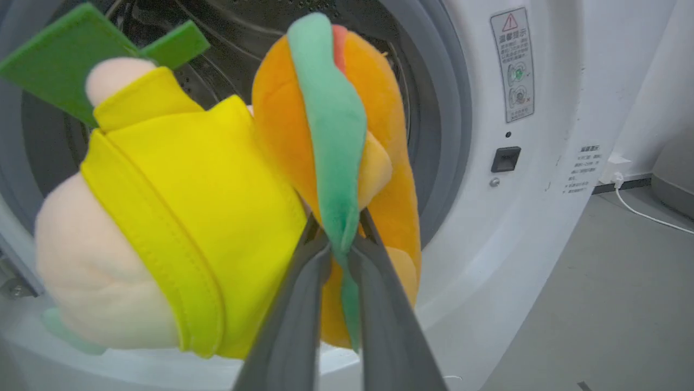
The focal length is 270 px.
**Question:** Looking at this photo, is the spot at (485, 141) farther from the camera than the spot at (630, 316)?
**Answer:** No

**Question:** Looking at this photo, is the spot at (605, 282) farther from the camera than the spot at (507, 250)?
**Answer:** Yes

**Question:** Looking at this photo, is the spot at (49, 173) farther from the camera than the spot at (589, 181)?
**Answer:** No

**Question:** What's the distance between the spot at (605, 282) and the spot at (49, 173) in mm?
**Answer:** 1083 mm

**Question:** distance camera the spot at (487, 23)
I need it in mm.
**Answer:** 169 mm

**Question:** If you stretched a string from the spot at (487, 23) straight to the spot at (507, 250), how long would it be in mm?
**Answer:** 207 mm

